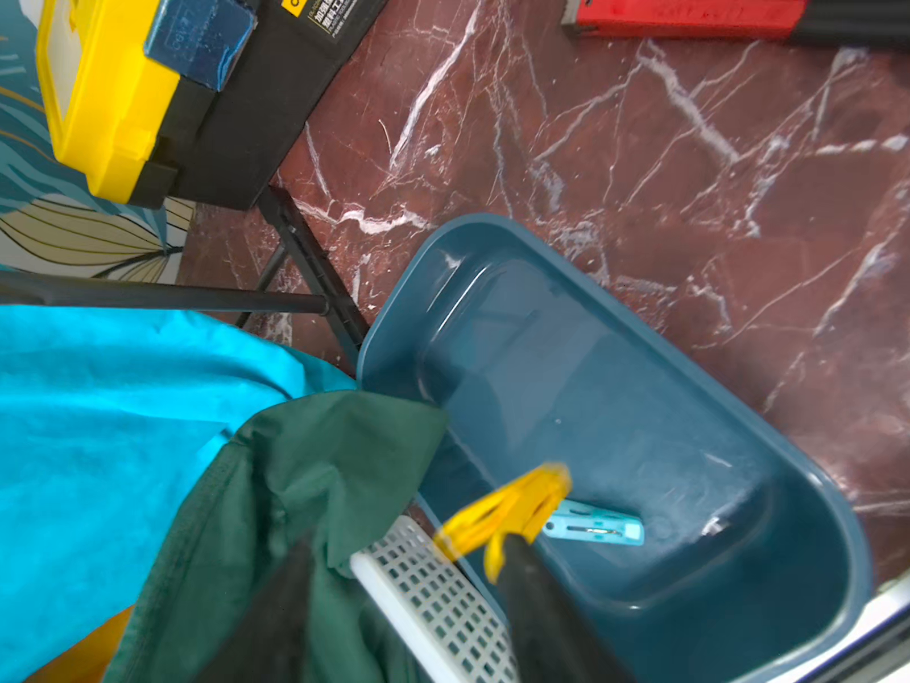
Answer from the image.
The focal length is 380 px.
Q1. are my fingertips right of the dark blue tray at (756, 472)?
1) No 2) Yes
A1. 1)

Q2. If the robot picked up the dark blue tray at (756, 472), which horizontal direction would it need to carry it to reach the teal clothespin?
1) right 2) left
A2. 2)

